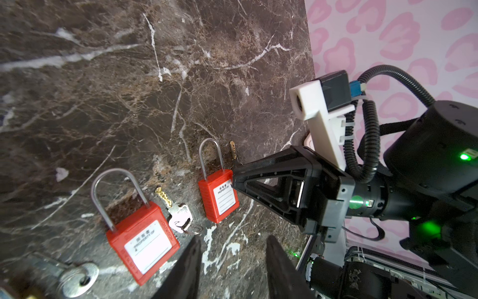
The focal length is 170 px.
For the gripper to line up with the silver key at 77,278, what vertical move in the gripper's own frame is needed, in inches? 1.7 down
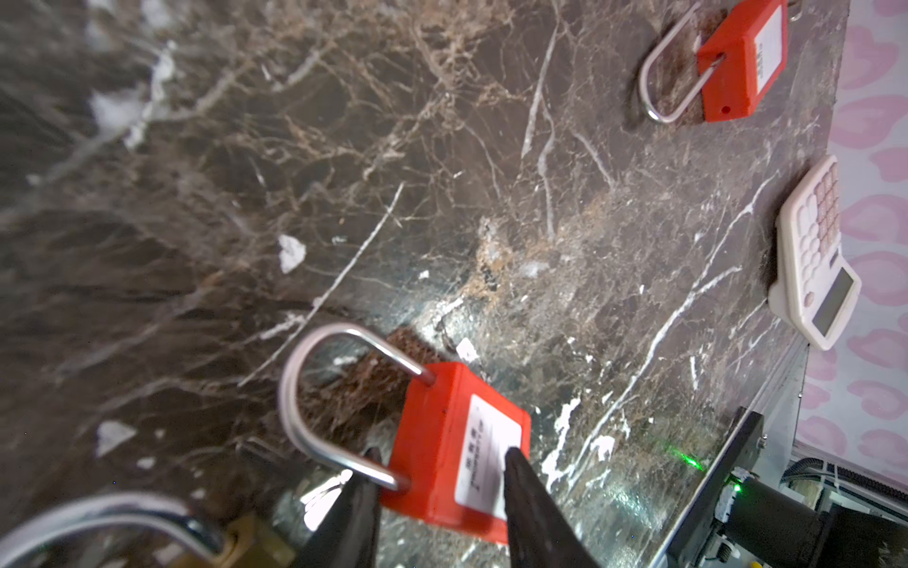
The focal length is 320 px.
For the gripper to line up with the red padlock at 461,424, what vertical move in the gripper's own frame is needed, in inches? 0.6 up
